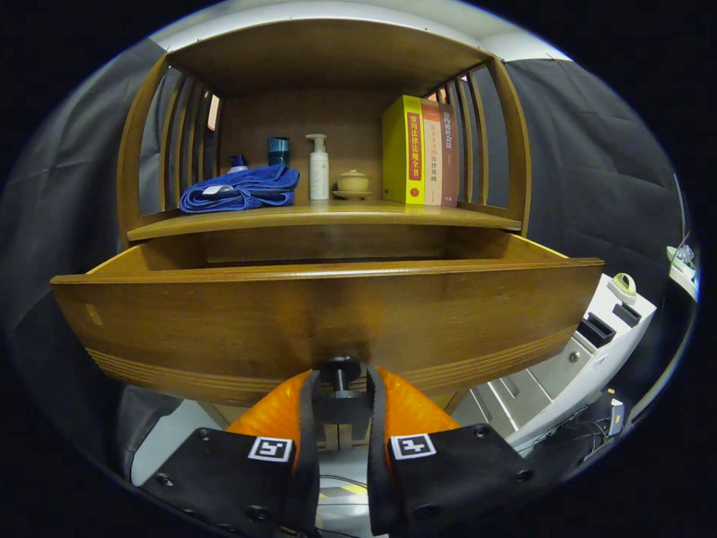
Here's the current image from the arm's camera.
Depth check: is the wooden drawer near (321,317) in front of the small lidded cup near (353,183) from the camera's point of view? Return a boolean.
True
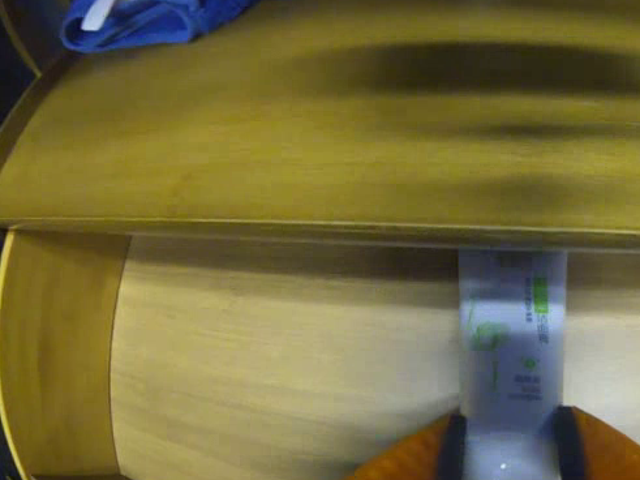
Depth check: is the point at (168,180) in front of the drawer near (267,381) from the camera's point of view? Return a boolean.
True
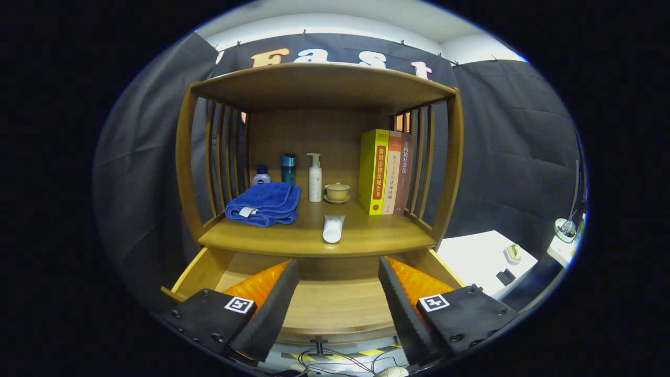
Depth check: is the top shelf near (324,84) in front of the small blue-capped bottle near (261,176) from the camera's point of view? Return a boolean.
True
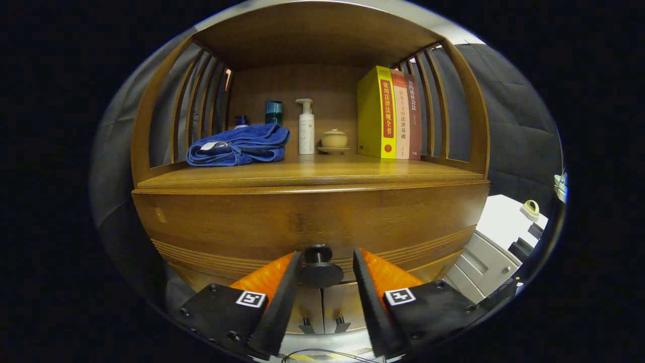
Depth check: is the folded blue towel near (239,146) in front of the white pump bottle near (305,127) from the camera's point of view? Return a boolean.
True
